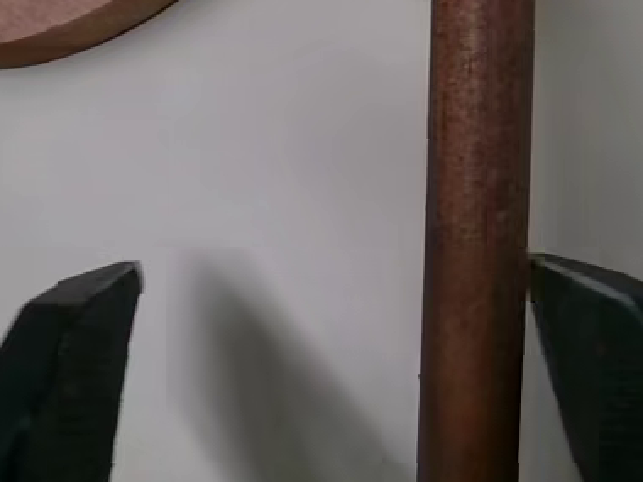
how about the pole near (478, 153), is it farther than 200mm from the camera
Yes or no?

no

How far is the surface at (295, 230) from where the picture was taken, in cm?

approximately 12cm

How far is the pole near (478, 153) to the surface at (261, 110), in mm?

approximately 54mm

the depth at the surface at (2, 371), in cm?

approximately 7cm

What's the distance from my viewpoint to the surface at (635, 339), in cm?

approximately 7cm

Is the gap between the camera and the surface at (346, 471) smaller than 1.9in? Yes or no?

no

